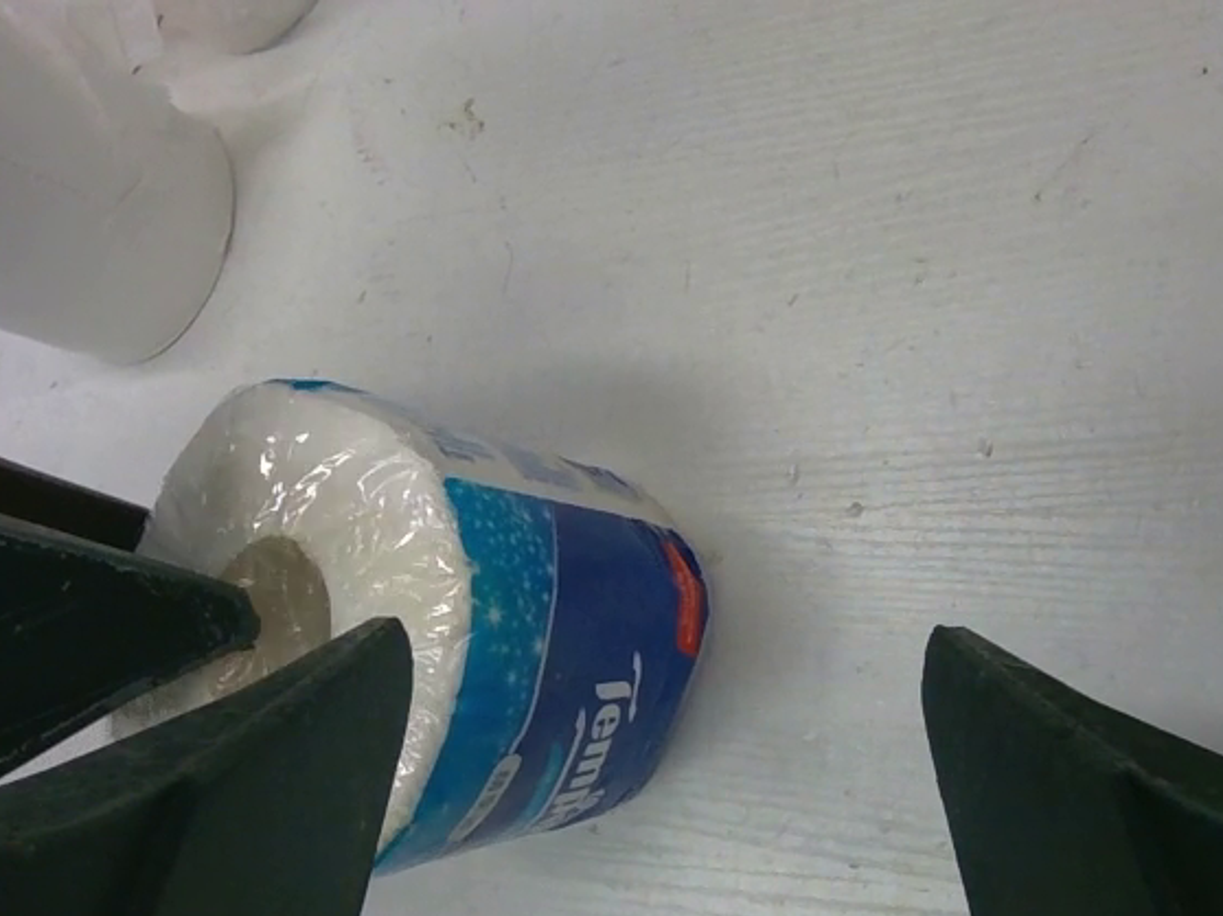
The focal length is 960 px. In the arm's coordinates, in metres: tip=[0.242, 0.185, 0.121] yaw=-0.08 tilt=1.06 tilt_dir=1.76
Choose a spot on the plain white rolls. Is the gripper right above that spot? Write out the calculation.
Plain white rolls: pixel (3, 176)
Going straight down, the gripper lands at: (863, 643)
Offset right in the picture ≈ -0.258 m
Offset up in the picture ≈ 0.151 m
Picture right, in the arm's axes = (cos(yaw), sin(yaw)) = (cos(-0.08), sin(-0.08)) = (0.997, -0.080)
Picture up, in the arm's axes = (-sin(yaw), cos(yaw)) = (0.080, 0.997)
Move = offset right × picture right + offset up × picture up = -0.258 × (0.997, -0.080) + 0.151 × (0.080, 0.997) = (-0.245, 0.171) m
Target = tip + move = (0.242, 0.185) + (-0.245, 0.171) = (-0.003, 0.356) m
Distance to move = √((-0.245)² + 0.171²) = 0.299 m
Lined up (within 0.02 m)? 0.299 ≥ 0.02, so no
